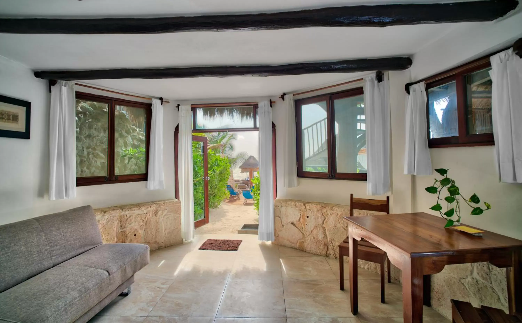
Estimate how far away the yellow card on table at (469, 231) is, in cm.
158.7
